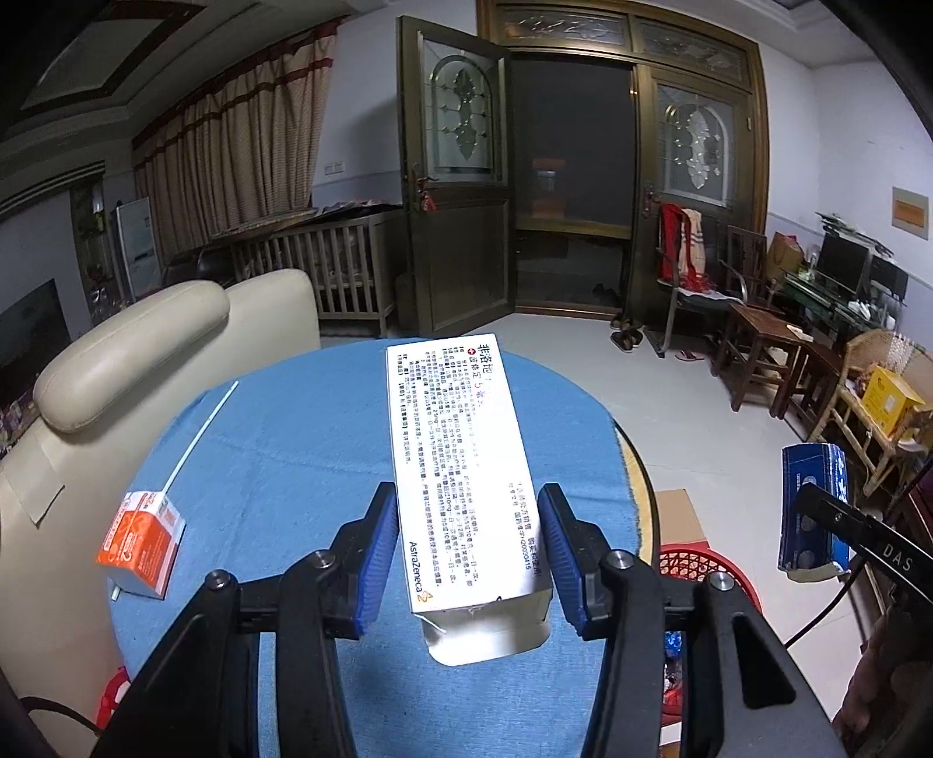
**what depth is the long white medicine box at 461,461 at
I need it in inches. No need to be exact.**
4 in, roughly.

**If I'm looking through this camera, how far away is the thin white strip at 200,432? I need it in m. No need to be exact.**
Roughly 0.54 m.

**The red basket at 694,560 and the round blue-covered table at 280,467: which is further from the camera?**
The round blue-covered table is farther.

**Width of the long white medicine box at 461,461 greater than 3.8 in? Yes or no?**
No

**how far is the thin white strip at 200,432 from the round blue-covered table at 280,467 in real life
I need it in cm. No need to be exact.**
Roughly 24 cm.

